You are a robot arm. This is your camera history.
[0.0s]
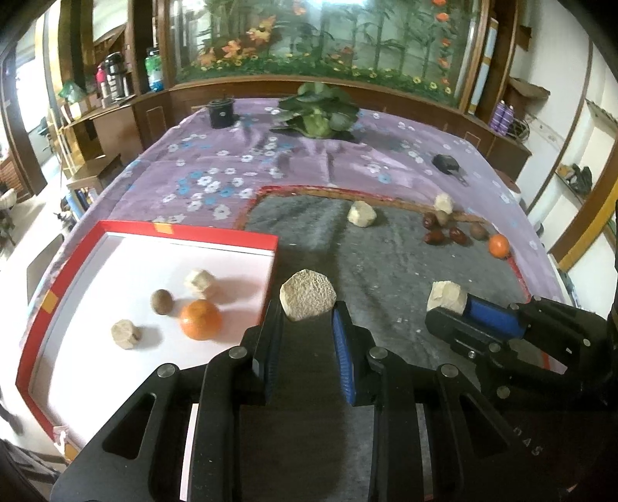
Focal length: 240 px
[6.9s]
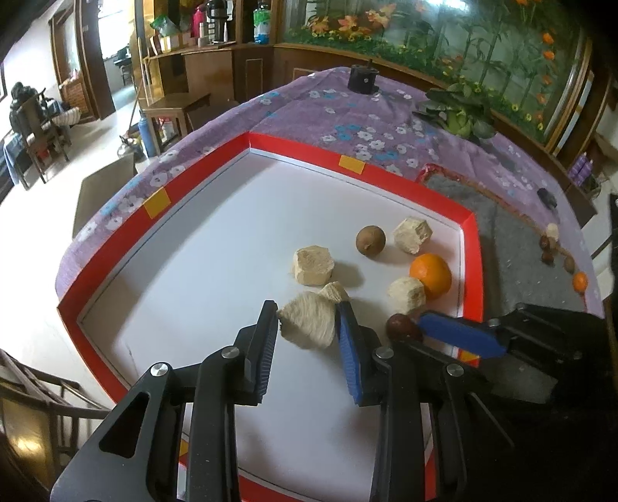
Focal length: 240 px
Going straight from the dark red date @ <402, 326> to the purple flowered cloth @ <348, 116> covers 35cm.
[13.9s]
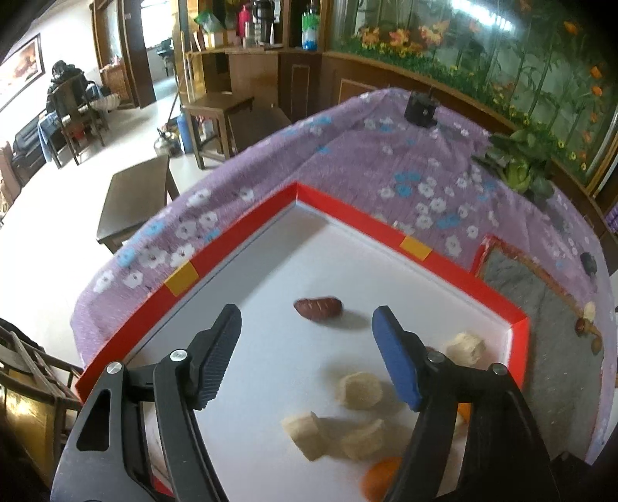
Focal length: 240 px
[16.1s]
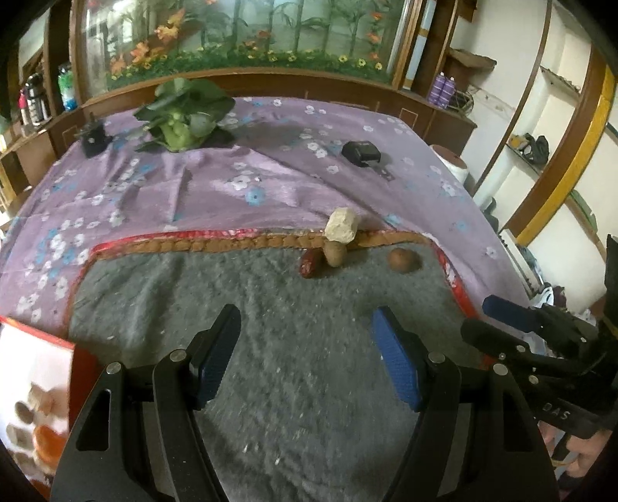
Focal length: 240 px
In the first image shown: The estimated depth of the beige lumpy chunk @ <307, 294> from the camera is 11cm.
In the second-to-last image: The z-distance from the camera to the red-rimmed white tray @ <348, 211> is 20cm.
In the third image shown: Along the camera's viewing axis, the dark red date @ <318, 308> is 16cm out.
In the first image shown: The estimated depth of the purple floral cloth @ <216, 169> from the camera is 35cm.
